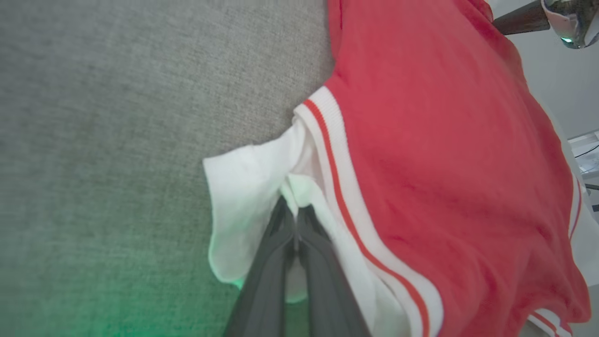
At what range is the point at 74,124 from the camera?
2.64 inches

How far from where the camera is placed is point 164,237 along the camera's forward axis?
0.073m

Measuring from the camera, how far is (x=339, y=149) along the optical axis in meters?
0.100

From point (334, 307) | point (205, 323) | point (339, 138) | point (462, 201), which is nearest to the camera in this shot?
point (334, 307)

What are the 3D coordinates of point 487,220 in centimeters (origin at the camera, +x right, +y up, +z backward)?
(11.9, -3.8, -14.2)

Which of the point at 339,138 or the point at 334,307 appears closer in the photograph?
the point at 334,307

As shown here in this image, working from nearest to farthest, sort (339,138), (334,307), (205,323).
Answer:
(334,307)
(205,323)
(339,138)

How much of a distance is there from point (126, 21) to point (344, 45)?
92mm

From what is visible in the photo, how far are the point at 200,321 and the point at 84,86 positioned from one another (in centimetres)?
8.5

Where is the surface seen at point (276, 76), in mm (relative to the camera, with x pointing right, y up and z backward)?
(-10, 36, -99)

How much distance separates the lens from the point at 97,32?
73mm

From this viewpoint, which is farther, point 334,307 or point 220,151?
point 220,151

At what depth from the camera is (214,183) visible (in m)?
0.078

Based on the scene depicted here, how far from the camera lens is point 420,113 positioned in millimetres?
132

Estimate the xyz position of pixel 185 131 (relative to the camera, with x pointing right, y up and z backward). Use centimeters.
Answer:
(-4.0, 1.0, -8.0)

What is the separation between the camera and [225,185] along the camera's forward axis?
0.079 metres

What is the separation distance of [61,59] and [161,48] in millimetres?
30

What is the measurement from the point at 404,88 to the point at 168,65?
11.7 cm

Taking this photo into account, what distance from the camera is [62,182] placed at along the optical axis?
0.064 meters

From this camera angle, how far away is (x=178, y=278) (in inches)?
2.89

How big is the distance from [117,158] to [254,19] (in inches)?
3.07

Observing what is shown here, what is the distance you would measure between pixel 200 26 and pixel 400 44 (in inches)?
4.41
